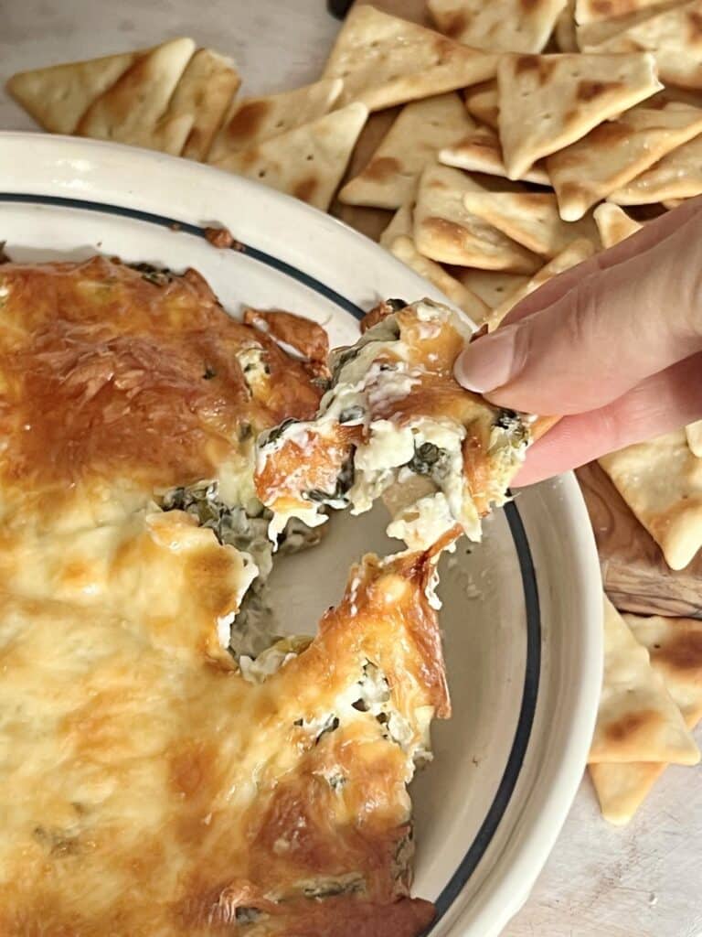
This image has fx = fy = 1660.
Are the camera and the scattered pita chip near column 400, row 60 separated by more than 0.77m? True or false? false
what is distance of the spot at pixel column 470, row 571 to the camera
Answer in metres. The spot at pixel column 470, row 571 sits about 0.461m away.
How much distance separates the camera from the golden brown pita chip near column 563, row 100? Answer in metres. 0.539m.
Quick sanity check: the spot at pixel column 635, row 748 more than 1m out from the camera? True or false? false
Range to the spot at pixel column 540, row 224? Answer in metres. 0.531m, roughly.
Between the scattered pita chip near column 400, row 60 and the spot at pixel column 470, row 571, how far is it? Answer in metres. Straight line: 0.198m.
What's the z-distance of the spot at pixel column 245, row 244 from the camera? Answer in metres. I'd estimate 0.498m.
